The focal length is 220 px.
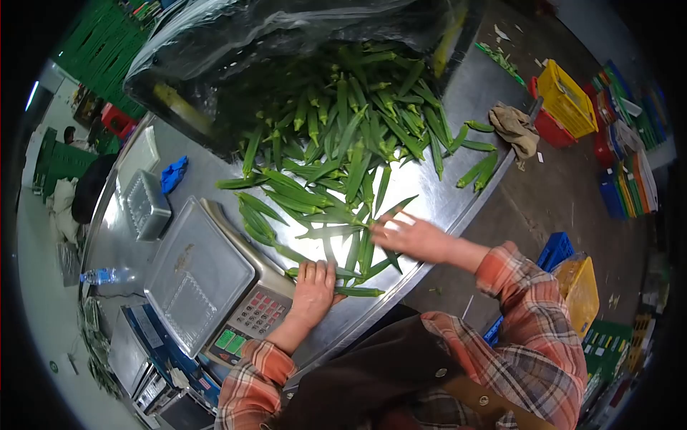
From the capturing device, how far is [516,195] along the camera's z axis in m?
1.20

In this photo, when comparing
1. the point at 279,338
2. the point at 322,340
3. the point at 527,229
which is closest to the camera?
the point at 279,338

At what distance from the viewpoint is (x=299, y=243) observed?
0.48 metres

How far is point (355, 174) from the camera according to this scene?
461 millimetres

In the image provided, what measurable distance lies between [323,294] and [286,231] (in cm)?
17.7

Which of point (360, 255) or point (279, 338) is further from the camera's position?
point (360, 255)

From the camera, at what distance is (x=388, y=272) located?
0.48 m

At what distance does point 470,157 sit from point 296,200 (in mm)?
447

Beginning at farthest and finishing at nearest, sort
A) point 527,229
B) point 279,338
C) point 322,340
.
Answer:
point 527,229
point 322,340
point 279,338

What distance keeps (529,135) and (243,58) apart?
2.721 feet

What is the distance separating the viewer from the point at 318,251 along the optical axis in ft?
1.58

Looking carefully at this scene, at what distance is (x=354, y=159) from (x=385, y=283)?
0.901 ft

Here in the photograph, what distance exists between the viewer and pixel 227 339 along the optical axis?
1.341ft

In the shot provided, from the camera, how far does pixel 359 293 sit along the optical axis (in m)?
0.45

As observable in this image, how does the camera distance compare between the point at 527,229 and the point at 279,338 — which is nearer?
the point at 279,338

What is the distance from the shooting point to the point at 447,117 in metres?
0.49

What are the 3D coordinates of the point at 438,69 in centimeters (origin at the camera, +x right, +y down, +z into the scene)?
(22.5, -36.3, 42.8)

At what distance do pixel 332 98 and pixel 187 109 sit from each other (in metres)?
0.32

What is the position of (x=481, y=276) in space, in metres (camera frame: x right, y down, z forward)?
(0.229, 0.104, 0.318)

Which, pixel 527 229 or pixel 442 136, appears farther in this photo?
pixel 527 229

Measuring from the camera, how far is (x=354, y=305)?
461 mm

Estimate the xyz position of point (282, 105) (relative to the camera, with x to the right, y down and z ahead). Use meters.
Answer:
(-0.152, -0.255, 0.450)

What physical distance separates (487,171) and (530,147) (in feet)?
0.53
